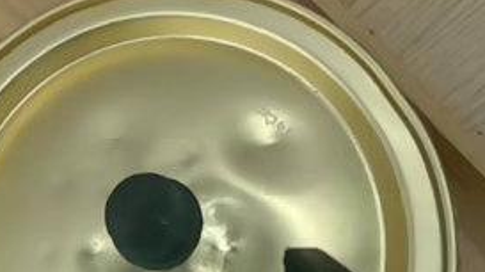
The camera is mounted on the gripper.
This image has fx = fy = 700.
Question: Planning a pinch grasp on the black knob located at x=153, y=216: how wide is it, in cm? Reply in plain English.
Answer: Measured across, the black knob located at x=153, y=216 comes to 2.6 cm.

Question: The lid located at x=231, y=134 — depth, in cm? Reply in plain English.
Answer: In this image, the depth of the lid located at x=231, y=134 is roughly 22.1 cm.

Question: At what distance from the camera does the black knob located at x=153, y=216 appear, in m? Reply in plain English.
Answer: The depth of the black knob located at x=153, y=216 is 0.186 m.

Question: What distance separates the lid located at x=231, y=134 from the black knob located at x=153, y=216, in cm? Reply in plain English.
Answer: The 3D distance between the lid located at x=231, y=134 and the black knob located at x=153, y=216 comes to 4.7 cm.

